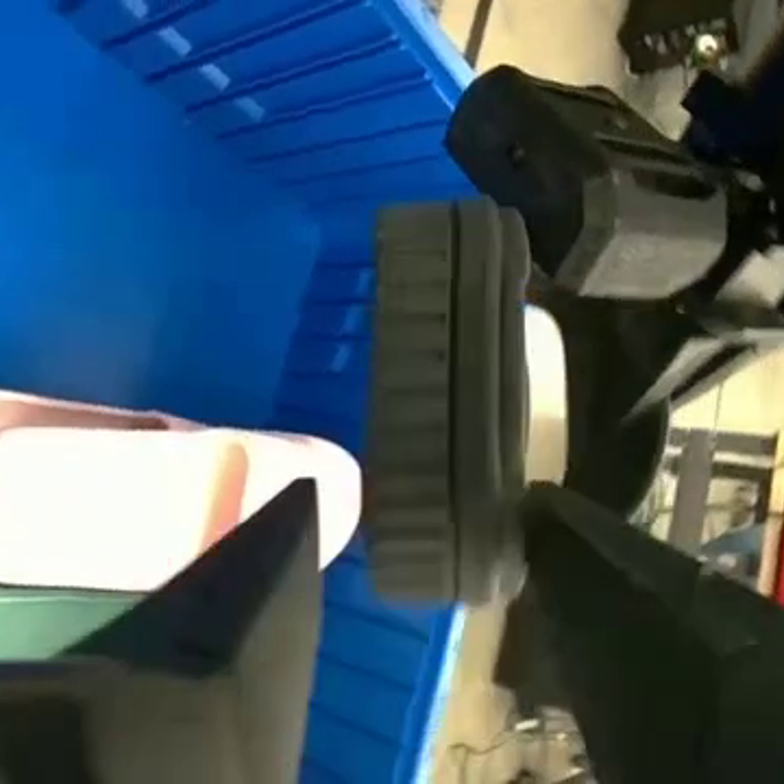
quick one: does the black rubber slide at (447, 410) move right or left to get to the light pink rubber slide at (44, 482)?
left
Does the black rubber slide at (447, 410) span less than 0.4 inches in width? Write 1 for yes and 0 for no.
0
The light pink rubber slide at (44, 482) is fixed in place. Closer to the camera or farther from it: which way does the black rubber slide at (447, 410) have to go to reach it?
farther
